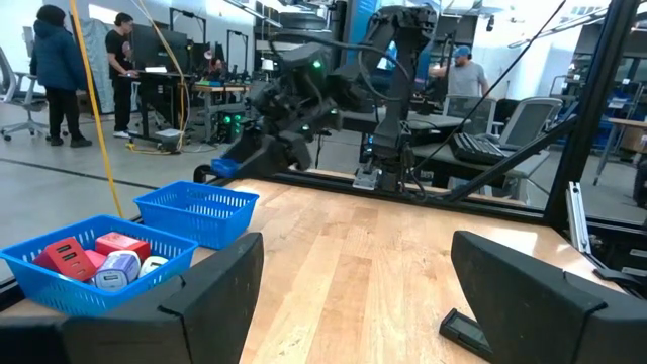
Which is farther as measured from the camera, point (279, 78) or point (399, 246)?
point (399, 246)

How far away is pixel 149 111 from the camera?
13.642 ft

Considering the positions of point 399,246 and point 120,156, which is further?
point 120,156

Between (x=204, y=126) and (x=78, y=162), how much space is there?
1419mm

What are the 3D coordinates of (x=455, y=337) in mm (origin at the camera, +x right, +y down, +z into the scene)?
(135, 159, 340)

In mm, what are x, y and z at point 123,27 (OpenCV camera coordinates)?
(-2193, -1710, 3507)

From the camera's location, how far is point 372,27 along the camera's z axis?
1.959ft

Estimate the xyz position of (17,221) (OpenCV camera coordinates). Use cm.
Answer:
(-198.1, 23.3, 208.0)

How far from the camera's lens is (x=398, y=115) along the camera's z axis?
27.76 inches

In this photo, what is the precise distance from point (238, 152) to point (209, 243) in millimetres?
145

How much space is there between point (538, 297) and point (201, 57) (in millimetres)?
4631

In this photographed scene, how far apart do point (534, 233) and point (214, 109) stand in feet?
13.340

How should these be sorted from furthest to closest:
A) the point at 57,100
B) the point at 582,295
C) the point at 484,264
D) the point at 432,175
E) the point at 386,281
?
the point at 57,100 > the point at 432,175 > the point at 386,281 > the point at 484,264 > the point at 582,295

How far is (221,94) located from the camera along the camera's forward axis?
439.4 cm

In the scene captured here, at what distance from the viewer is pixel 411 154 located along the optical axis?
74.0cm

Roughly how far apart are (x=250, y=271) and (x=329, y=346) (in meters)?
0.264

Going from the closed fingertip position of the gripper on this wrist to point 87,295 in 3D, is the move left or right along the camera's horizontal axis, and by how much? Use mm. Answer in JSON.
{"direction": "left", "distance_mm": 219}

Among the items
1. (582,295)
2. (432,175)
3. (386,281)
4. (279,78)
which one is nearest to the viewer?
(582,295)

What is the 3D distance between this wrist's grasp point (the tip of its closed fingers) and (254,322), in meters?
0.275

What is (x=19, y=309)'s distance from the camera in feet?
1.054

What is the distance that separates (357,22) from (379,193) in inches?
23.70

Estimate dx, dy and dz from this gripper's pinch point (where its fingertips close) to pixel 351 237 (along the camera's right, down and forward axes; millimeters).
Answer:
(32, 68, 448)

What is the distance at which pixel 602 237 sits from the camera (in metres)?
0.668

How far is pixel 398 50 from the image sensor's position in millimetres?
668

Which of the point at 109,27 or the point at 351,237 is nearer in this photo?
the point at 351,237

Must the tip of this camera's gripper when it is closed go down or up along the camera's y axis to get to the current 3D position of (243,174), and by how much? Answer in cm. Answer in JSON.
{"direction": "up", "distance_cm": 3.5}

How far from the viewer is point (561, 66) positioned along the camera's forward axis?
3659 millimetres
